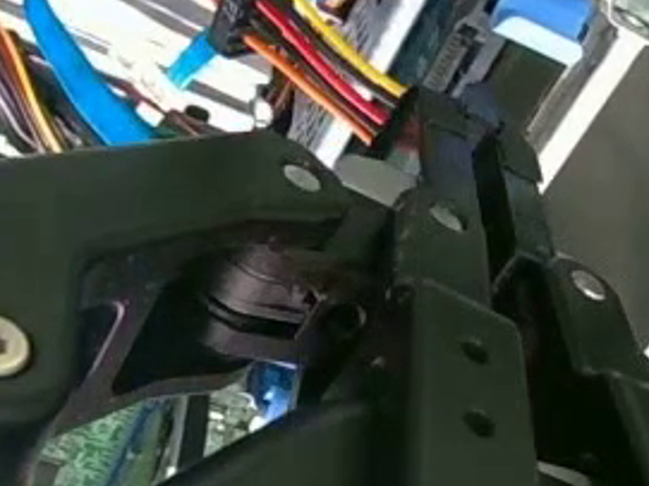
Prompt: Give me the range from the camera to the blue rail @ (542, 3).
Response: 164 mm

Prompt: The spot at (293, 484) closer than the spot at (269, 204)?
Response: Yes

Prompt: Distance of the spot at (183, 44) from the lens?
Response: 336 mm

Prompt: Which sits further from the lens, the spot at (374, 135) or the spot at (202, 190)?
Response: The spot at (374, 135)

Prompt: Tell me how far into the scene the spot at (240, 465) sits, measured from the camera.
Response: 77 mm

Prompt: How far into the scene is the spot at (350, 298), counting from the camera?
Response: 113 mm

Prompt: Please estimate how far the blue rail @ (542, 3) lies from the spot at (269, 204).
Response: 84 mm

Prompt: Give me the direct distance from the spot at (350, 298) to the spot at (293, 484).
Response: 39 mm

